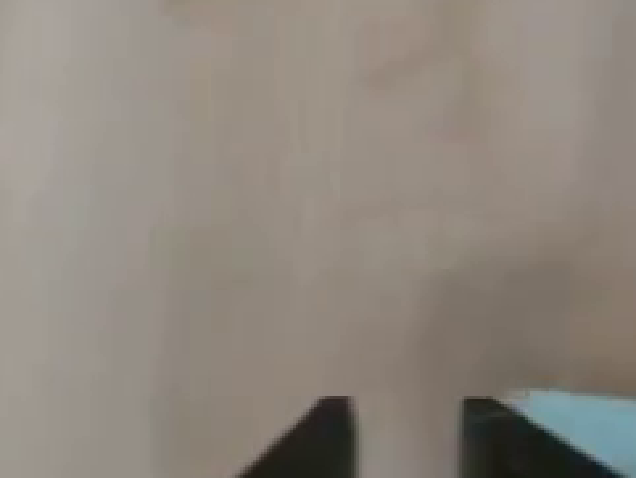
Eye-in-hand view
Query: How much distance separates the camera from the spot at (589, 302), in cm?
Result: I'd estimate 17.1 cm.
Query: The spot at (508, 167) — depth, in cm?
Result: Estimated at 17.6 cm.
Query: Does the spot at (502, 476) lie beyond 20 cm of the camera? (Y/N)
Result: N
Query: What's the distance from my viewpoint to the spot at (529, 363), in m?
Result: The spot at (529, 363) sits about 0.173 m away.
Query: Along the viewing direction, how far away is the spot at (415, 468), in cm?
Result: It's 17.7 cm away.
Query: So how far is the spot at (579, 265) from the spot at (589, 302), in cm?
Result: approx 0.8 cm
